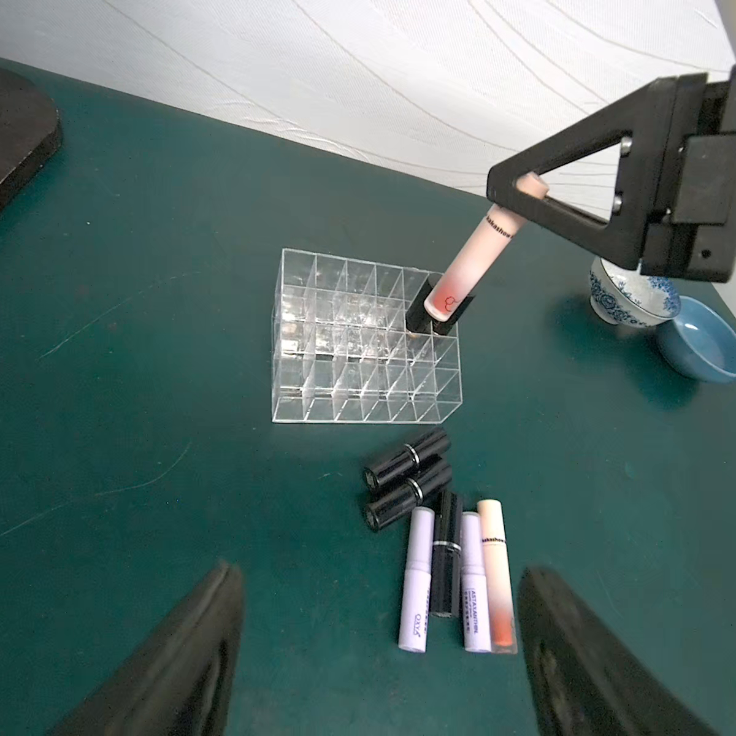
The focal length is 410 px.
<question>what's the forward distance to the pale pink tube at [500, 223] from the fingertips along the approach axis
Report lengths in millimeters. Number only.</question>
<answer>148</answer>
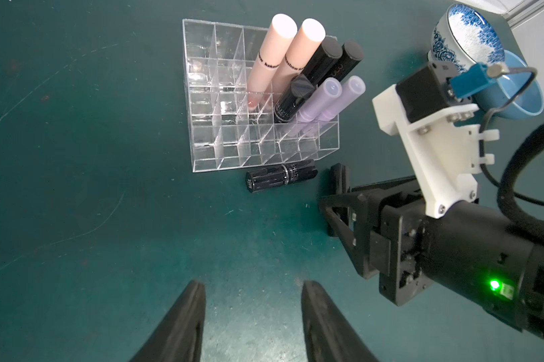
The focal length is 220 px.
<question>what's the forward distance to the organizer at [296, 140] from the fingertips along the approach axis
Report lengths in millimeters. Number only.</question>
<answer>166</answer>
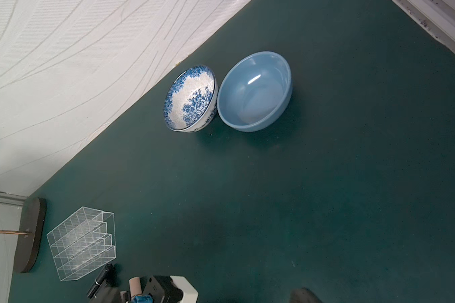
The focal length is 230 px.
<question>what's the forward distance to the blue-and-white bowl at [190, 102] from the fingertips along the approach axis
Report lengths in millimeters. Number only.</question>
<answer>387</answer>
